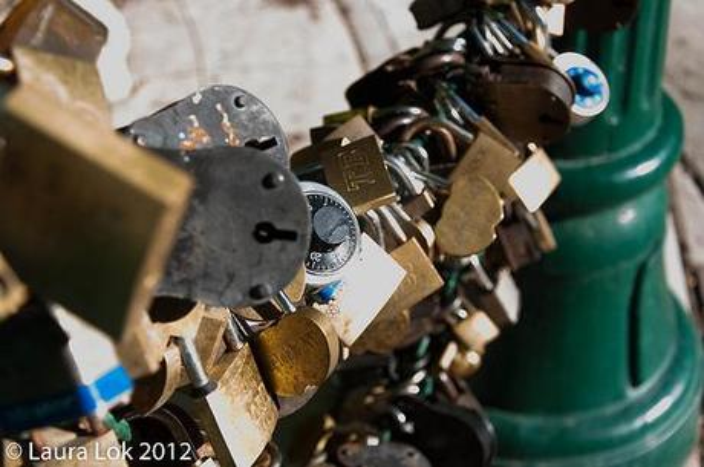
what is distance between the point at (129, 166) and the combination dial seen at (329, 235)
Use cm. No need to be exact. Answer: 26 centimeters
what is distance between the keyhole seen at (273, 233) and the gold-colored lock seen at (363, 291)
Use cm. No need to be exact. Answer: 17 centimeters
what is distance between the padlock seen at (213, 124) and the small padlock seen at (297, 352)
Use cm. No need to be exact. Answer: 11 centimeters
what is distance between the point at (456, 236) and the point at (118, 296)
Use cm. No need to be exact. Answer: 38 centimeters
